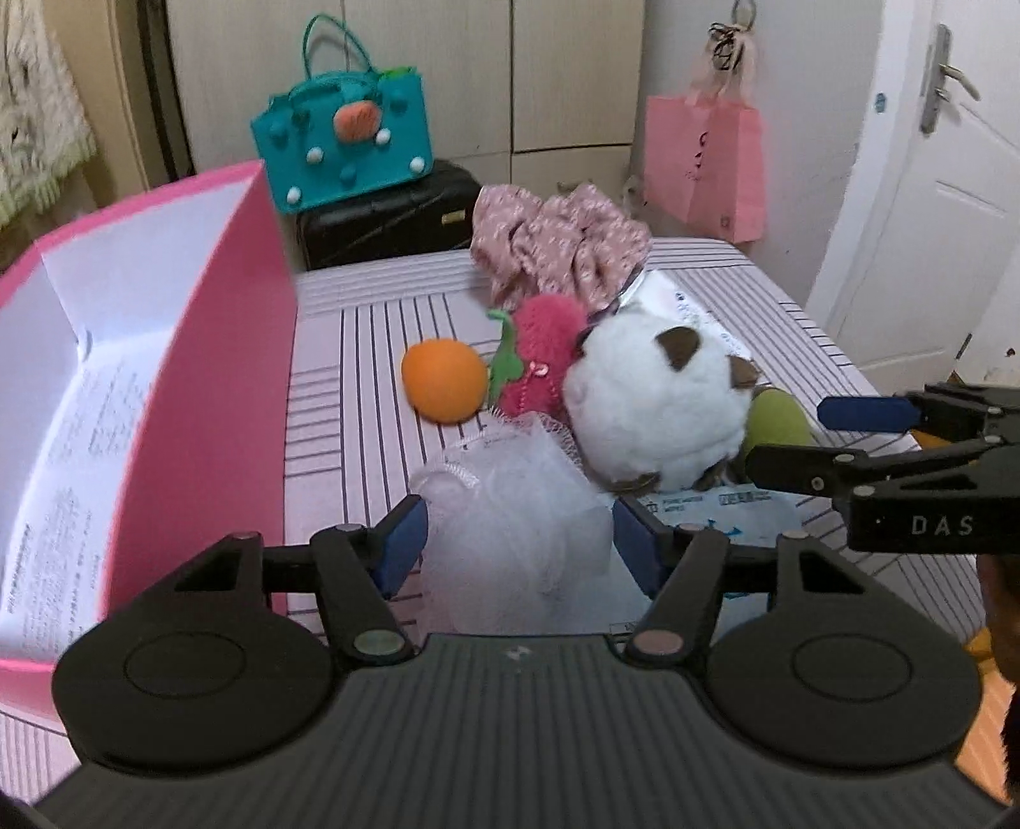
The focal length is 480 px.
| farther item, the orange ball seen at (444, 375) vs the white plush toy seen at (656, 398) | orange ball |
